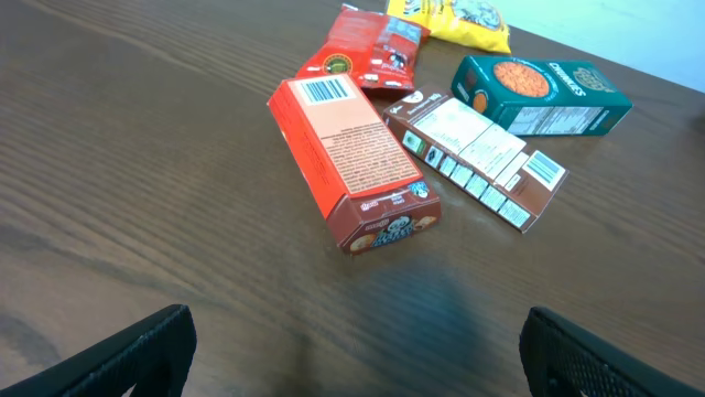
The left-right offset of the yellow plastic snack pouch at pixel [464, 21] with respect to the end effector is 13 cm right.
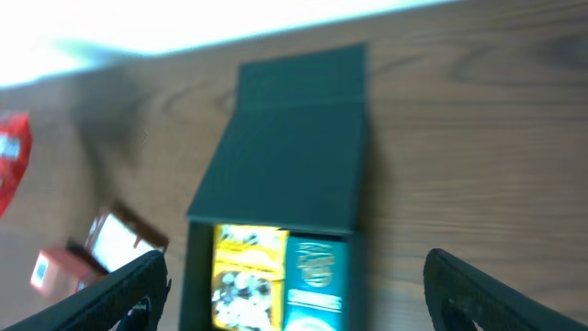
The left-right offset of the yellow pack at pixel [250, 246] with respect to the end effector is 5 cm left.
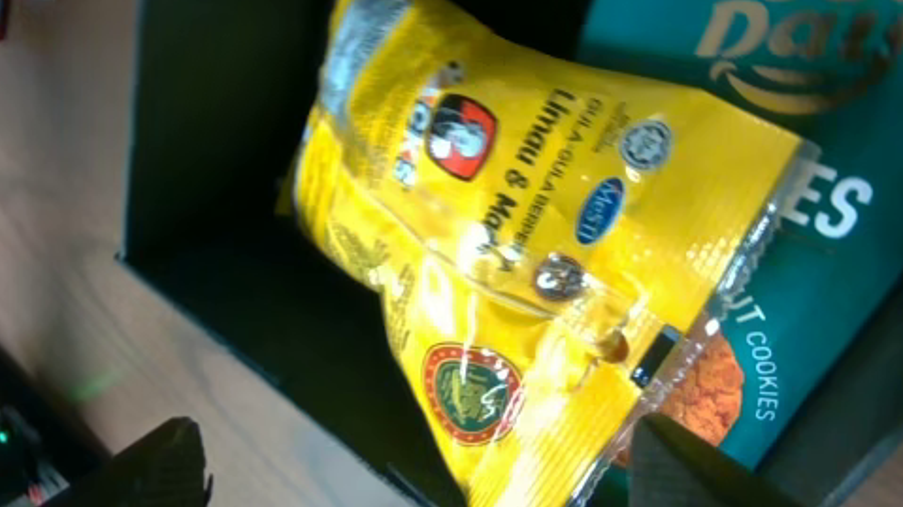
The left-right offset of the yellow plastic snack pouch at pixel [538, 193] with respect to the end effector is 3 cm right.
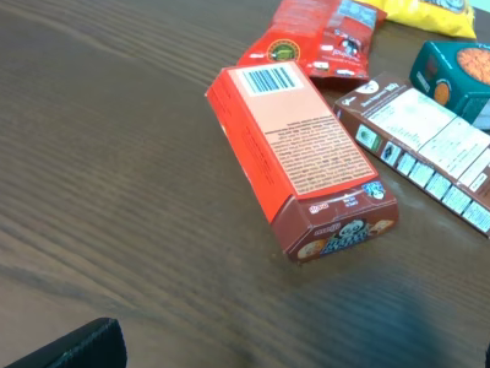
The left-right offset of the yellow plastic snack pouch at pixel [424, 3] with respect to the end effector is 13 cm right.
